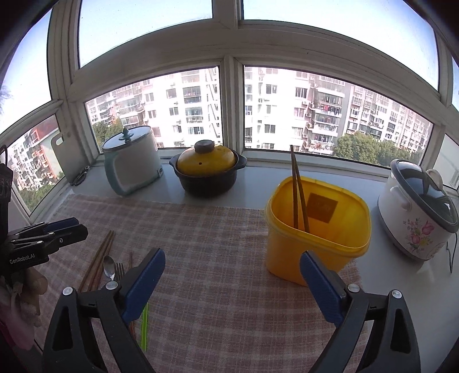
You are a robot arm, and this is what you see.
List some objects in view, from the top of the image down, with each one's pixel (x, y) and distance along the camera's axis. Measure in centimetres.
1. white ceramic pot: [132, 160], 41.4 cm
2. black pot with yellow lid: [205, 169], 38.2 cm
3. yellow plastic container: [339, 220], 25.2 cm
4. wooden chopstick: [98, 262], 28.6 cm
5. metal spoon: [109, 264], 28.3 cm
6. metal fork: [120, 272], 27.3 cm
7. wooden chopstick: [94, 286], 24.4 cm
8. plaid tablecloth: [215, 306], 24.3 cm
9. green stick: [145, 313], 22.3 cm

